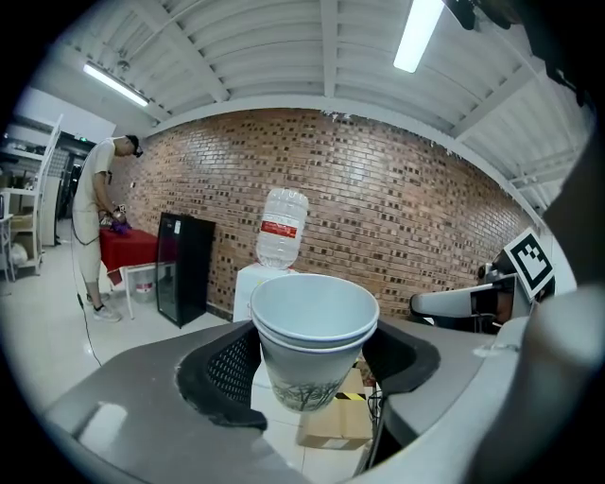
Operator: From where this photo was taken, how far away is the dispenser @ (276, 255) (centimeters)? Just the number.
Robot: 71.9
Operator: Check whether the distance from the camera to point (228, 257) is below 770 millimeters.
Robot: No
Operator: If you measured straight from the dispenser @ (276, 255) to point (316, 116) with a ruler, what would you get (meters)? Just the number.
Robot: 1.450
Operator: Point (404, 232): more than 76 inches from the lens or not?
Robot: No
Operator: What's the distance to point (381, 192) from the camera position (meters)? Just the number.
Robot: 1.133
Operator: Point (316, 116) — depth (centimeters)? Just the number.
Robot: 116.8
